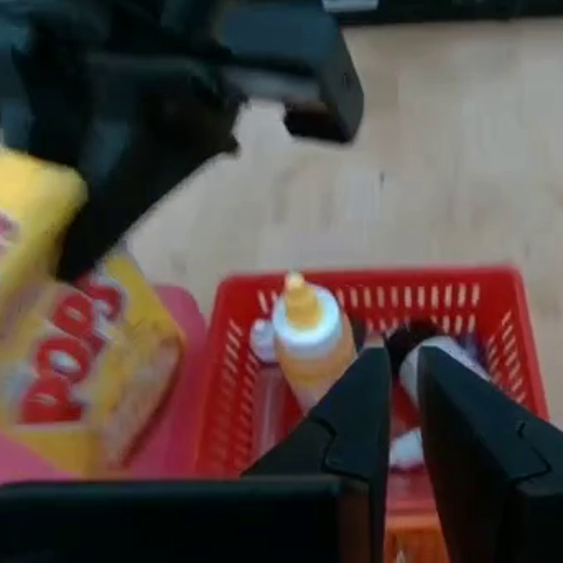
Right or left — which way should the gripper go to line up with the small bottle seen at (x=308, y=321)?
left
As the image shows it, is the orange basket seen at (x=469, y=300) left or right of the small bottle?
right
